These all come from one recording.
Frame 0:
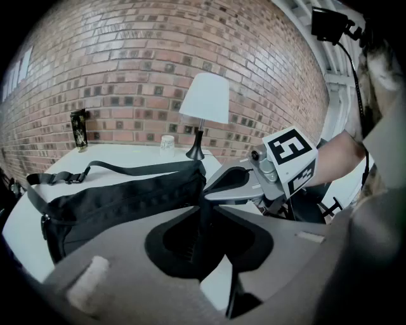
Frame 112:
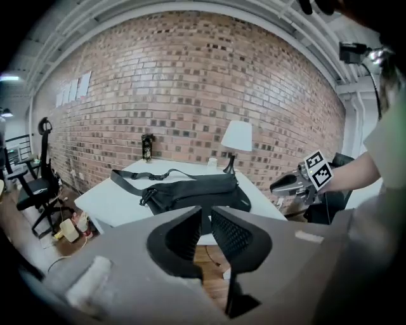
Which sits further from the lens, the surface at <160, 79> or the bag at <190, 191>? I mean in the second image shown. The surface at <160, 79>, by depth.
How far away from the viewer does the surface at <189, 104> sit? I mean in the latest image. Somewhere near 648 mm.
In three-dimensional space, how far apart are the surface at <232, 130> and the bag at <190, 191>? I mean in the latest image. Straight line: 445 mm.
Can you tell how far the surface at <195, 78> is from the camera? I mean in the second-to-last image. 305 mm or so.
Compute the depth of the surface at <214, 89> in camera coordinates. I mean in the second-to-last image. That's 298 mm.
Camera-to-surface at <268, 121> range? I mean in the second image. Approximately 715 mm.
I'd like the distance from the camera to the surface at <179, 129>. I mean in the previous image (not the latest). 502 mm.
